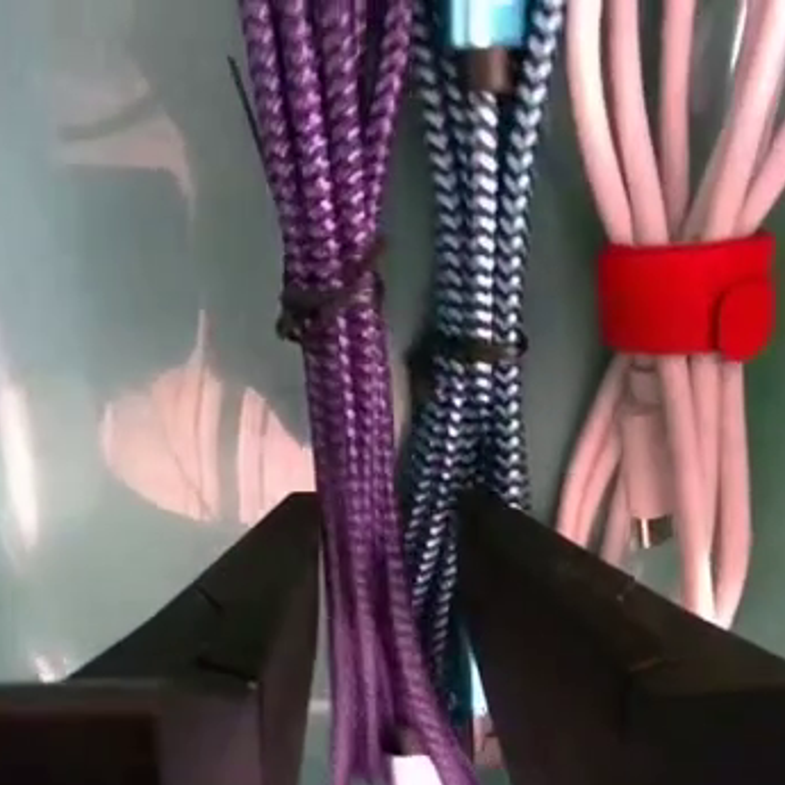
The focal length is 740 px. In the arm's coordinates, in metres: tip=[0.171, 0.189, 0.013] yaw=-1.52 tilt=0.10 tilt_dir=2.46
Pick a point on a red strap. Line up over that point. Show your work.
Red strap: at (688, 294)
Where the gripper would land: (406, 532)
Offset right in the picture ≈ 0.032 m
Offset up in the picture ≈ 0.038 m
Picture right, in the arm's axes = (cos(yaw), sin(yaw)) = (cos(-1.52), sin(-1.52)) = (0.051, -0.999)
Picture up, in the arm's axes = (-sin(yaw), cos(yaw)) = (0.999, 0.051)
Move = offset right × picture right + offset up × picture up = 0.032 × (0.051, -0.999) + 0.038 × (0.999, 0.051) = (0.040, -0.030) m
Target = tip + move = (0.171, 0.189) + (0.040, -0.030) = (0.211, 0.159) m
Length of the move = √(0.040² + (-0.030)²) = 0.050 m
Already lined up (within 0.02 m)? 0.050 ≥ 0.02, so no
